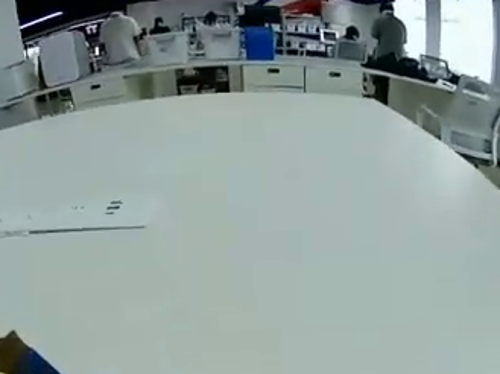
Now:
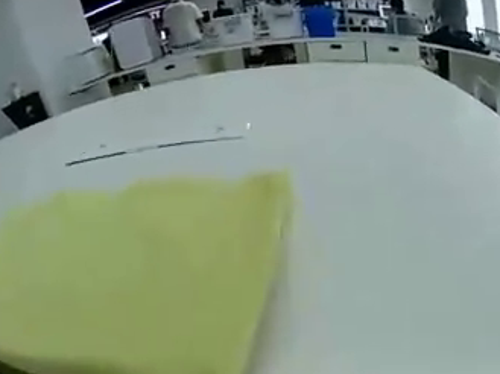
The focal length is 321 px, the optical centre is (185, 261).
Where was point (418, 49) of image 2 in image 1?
[361, 75]
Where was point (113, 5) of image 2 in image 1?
[51, 17]
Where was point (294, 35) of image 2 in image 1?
[230, 57]
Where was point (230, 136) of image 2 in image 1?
[130, 219]
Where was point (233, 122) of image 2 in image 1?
[139, 189]
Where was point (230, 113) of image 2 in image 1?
[139, 170]
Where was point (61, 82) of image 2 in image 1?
out of view
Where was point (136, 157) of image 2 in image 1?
[3, 245]
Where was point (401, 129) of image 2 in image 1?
[384, 216]
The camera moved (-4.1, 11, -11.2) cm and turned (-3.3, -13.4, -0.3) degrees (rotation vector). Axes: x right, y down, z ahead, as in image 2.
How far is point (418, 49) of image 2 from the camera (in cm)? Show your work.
Match in image 1: (361, 75)
Lens distortion: too large to triangulate
Estimated depth ≈ 135.4 cm
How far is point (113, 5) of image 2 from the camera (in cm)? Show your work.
Match in image 1: (51, 17)
Lens distortion: too large to triangulate
Estimated depth ≈ 481.7 cm
